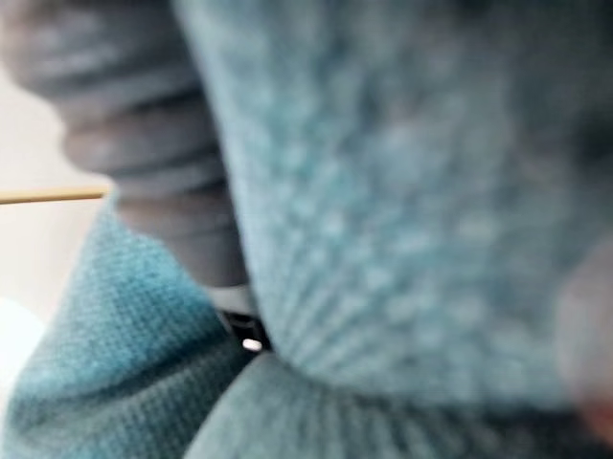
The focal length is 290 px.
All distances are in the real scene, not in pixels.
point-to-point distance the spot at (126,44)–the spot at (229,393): 71 mm.
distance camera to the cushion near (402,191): 44 mm.
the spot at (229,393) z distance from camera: 68 mm.
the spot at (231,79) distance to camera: 47 mm.
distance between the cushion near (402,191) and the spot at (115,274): 72 mm.
